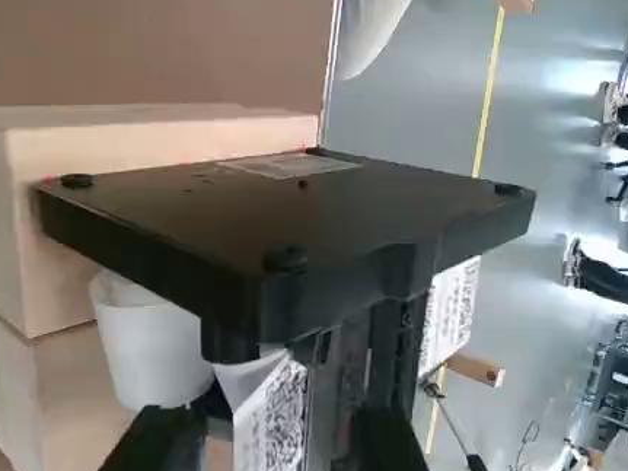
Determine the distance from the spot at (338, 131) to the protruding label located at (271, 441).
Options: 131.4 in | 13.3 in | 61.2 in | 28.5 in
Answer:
61.2 in
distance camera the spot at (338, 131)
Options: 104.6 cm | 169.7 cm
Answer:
169.7 cm
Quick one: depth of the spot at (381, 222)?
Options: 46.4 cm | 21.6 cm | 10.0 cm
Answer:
21.6 cm
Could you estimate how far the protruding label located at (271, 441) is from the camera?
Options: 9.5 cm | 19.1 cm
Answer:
19.1 cm
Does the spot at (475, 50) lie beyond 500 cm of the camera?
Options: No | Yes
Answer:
No
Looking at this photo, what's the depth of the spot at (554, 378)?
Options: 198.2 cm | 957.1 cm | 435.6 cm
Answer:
435.6 cm
